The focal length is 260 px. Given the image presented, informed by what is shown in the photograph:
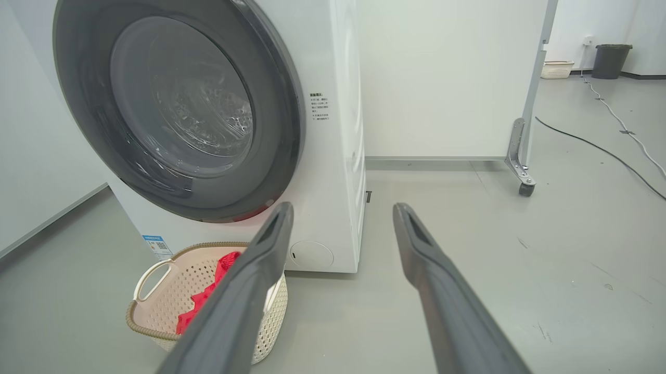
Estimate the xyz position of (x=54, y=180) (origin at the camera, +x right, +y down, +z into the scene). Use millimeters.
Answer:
(-1064, -25, 937)

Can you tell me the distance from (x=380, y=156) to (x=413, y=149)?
0.14 m

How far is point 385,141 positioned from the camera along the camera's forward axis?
1.03m

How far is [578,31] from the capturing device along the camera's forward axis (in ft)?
7.65

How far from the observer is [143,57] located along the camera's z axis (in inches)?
17.61

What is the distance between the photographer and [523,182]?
836 millimetres

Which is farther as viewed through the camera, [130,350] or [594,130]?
[594,130]

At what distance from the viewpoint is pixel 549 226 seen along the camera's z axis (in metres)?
0.72

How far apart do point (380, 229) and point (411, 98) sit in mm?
486

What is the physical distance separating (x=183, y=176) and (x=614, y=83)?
3.22 m

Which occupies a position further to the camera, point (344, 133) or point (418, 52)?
point (418, 52)

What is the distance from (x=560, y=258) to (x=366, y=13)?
87.9 cm

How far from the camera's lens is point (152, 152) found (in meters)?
0.52

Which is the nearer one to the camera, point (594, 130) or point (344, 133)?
point (344, 133)

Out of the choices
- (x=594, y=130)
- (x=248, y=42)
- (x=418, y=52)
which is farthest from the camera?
(x=594, y=130)

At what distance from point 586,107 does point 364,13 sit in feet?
5.75

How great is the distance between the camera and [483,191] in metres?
0.91

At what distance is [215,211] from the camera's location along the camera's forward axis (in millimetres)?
509

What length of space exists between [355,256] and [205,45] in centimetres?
49.7

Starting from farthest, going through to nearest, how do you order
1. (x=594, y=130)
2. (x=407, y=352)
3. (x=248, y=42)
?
(x=594, y=130) → (x=407, y=352) → (x=248, y=42)

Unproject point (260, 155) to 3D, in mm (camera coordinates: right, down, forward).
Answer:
(-121, -53, 438)

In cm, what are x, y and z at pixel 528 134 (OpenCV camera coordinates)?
(70.7, -18.9, 89.9)

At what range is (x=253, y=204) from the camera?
0.48m
